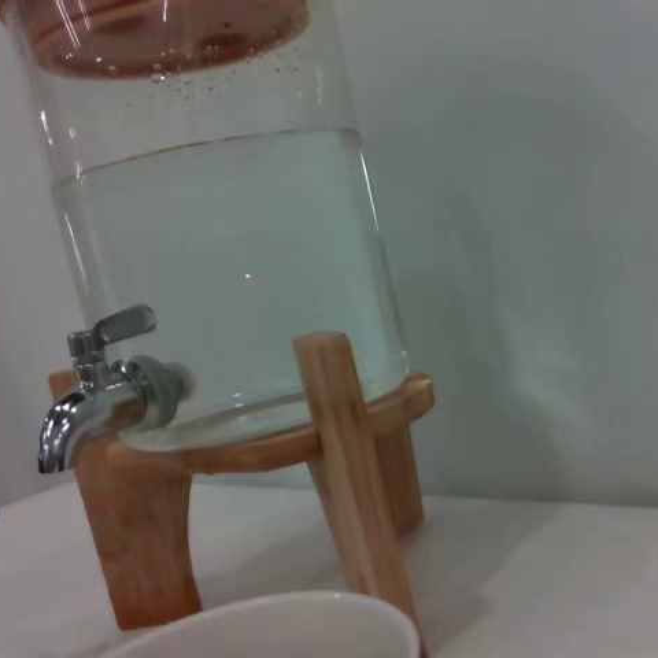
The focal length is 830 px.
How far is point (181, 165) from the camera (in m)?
0.35
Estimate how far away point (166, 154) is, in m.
0.35
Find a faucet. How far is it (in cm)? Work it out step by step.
Location: (136, 394)
Opposite edges: (70, 334), (115, 432)
Span in pixels = √((115 − 70)² + (432 − 334)²) = 108 px
Real span ≈ 4.5 cm
Depth = focal length × real span ÷ span in pixels = 830 × 4.5 ÷ 108 = 34.6 cm
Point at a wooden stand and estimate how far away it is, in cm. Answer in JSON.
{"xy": [355, 444], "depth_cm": 33.6}
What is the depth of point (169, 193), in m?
0.35
